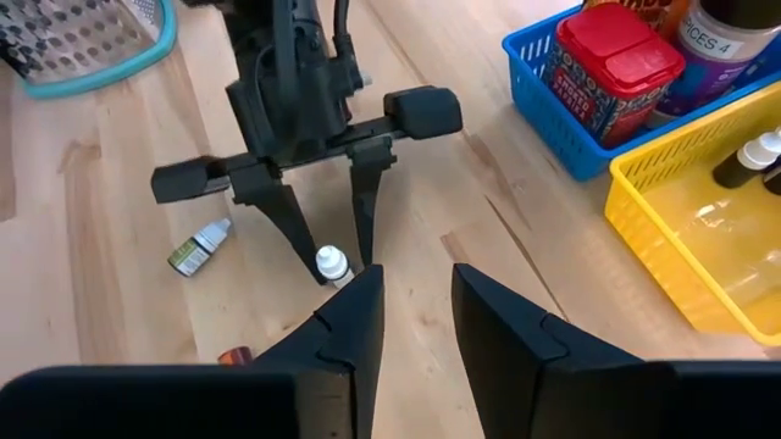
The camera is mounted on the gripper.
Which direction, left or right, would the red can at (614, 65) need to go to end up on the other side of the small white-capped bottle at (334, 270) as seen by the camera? left
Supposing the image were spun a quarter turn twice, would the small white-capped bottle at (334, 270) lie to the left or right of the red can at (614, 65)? right
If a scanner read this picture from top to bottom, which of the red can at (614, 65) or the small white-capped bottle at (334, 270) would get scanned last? the small white-capped bottle
